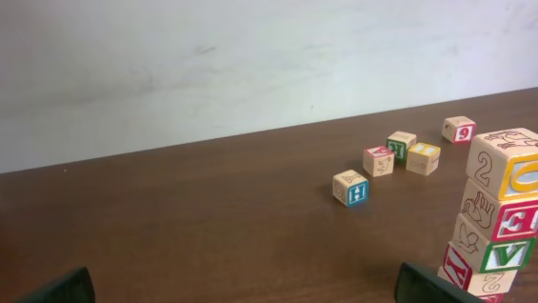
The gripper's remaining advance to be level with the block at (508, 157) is 0.082 meters.
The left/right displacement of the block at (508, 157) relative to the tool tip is 0.143 meters right.
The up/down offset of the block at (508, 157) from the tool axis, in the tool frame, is 0.006 meters up.
